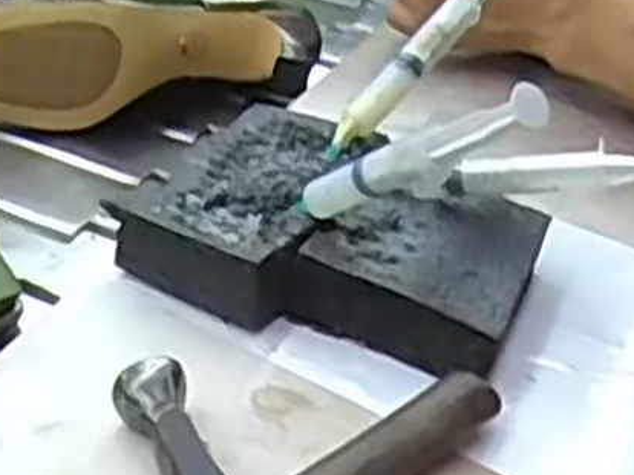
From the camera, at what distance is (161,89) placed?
0.752 metres

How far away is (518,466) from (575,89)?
1.046 ft

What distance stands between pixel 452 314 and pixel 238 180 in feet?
0.408

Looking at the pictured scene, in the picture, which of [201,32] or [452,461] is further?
[201,32]

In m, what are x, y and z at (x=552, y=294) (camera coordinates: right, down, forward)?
(0.103, 0.025, 0.518)

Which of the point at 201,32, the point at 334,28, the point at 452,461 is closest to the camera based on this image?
the point at 452,461

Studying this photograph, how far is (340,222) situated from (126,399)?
0.432ft

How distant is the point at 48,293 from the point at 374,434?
23.2cm

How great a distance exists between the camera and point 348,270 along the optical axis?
0.469 metres

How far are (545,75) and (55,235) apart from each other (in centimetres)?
29.8

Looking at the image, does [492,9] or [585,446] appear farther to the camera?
[492,9]

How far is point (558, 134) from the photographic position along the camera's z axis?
0.655 metres

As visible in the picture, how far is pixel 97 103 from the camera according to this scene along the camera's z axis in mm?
695

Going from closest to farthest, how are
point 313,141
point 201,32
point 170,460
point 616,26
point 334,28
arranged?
point 170,460 → point 313,141 → point 616,26 → point 201,32 → point 334,28

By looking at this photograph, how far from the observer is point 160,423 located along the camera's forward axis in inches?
15.99

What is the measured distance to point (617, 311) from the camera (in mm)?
519

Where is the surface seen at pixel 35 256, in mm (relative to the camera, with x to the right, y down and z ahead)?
(-149, 10, 602)

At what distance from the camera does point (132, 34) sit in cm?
69.0

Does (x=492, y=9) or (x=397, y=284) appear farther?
(x=492, y=9)

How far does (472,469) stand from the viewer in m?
0.428

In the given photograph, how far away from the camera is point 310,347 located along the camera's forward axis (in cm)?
47.7

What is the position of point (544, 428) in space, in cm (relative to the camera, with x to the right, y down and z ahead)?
(8.5, 7.2, 44.6)

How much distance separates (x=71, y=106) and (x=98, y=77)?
0.025m
